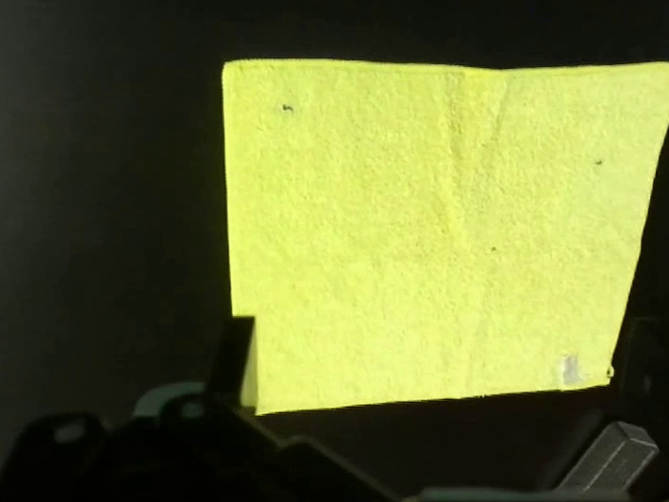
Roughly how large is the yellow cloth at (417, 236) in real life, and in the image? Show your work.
Physical size ~ 36.2 cm
Edge pixels: (229, 236), (640, 236)
Apparent size = 640 - 229 = 411 px
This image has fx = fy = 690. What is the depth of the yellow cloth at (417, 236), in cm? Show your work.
Depth = focal length * physical size / apparent size = 690 * 36.2 / 411 = 60.8 cm
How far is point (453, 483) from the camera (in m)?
0.73
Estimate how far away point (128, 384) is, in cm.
60.4
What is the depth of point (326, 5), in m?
0.48
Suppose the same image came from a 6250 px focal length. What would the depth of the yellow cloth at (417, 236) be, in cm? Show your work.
Depth = focal length * physical size / apparent size = 6250 * 36.2 / 411 = 550.5 cm
